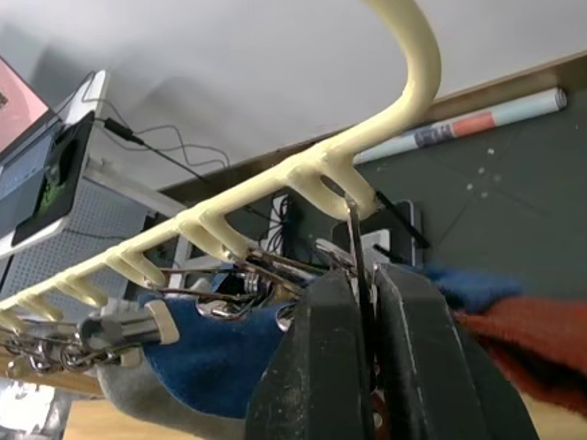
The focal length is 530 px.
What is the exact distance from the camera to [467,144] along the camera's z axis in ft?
3.786

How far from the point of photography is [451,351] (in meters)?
0.068

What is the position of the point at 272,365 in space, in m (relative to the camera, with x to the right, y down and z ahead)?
(-0.003, 0.020, 0.074)

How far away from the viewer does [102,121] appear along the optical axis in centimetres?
109.3

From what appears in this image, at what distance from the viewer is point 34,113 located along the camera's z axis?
4.001ft

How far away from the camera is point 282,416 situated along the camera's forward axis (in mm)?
63

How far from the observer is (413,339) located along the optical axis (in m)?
0.070

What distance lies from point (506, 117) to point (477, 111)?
0.078 metres

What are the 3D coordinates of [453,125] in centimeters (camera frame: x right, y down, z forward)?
(35.7, -21.1, 116.2)

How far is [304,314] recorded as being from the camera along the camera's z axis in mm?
78

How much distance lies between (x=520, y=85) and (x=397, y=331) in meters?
1.122

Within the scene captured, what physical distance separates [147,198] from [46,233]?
23.2 cm

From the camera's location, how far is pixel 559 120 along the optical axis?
1033 millimetres

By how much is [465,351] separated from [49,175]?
1.189 meters

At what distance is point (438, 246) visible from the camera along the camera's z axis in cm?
110.2

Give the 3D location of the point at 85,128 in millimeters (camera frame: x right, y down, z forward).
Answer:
(-425, -187, 1092)

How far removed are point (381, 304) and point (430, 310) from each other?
0.039 feet
